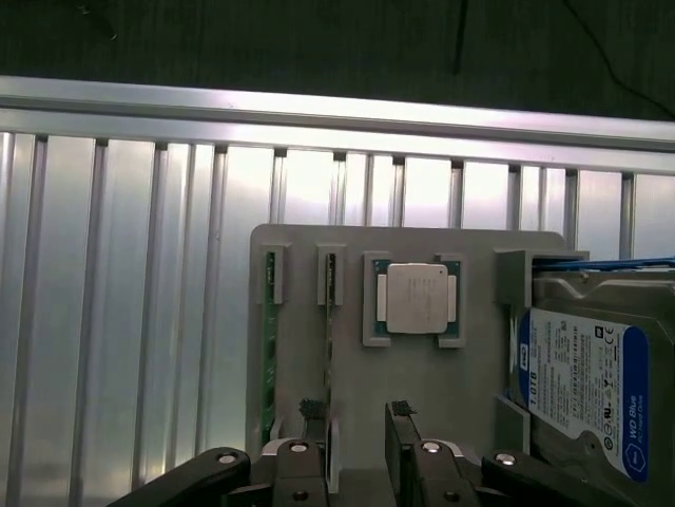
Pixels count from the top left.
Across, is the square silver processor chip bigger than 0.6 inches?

yes

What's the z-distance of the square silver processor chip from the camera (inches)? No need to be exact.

10 inches

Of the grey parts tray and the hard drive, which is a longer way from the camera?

the grey parts tray

